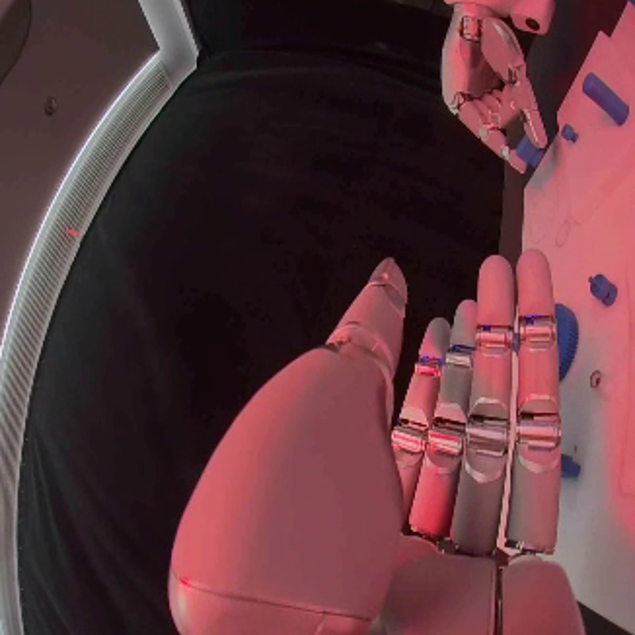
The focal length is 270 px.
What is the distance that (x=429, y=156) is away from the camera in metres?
0.704

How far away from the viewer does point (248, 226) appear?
0.736 m

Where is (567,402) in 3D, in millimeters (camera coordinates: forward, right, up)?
(133, 182, -42)

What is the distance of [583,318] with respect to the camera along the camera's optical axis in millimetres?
137

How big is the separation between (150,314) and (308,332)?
501mm

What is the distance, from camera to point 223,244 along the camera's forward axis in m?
0.740

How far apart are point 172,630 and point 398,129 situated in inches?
54.27

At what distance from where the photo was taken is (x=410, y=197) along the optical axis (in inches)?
26.61

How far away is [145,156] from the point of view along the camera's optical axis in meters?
0.969

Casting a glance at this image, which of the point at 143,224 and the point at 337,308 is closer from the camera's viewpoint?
the point at 337,308

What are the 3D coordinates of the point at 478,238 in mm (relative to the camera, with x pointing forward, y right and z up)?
(621, 417, 185)

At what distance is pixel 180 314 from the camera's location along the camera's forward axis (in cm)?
71.4

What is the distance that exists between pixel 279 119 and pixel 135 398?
82.4cm

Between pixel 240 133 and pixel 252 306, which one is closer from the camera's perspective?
pixel 252 306

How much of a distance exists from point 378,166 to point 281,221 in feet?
0.976

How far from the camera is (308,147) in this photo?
0.771 metres

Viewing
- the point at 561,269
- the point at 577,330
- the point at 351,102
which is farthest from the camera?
the point at 351,102

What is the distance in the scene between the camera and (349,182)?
2.343 ft

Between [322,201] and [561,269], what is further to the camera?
[322,201]

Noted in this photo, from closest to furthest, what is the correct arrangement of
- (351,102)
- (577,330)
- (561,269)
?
(577,330)
(561,269)
(351,102)

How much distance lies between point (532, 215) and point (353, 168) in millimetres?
536

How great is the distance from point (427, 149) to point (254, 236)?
54.3 cm

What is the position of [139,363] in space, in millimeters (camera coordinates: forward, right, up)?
(705, -538, -87)
